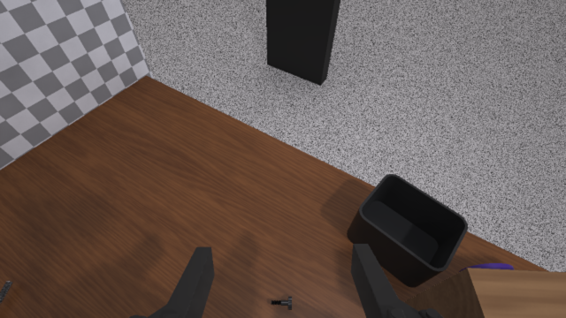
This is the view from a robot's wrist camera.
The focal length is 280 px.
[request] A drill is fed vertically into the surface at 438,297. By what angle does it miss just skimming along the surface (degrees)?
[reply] about 0°
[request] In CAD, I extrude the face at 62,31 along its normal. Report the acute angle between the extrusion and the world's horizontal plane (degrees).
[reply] about 0°
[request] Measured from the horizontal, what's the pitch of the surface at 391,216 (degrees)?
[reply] about 0°
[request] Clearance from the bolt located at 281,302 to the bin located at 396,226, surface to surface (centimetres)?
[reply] about 9.1 cm
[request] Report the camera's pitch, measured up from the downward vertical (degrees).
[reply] about 37°
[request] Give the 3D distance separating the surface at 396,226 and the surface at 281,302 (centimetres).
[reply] about 15.9 cm
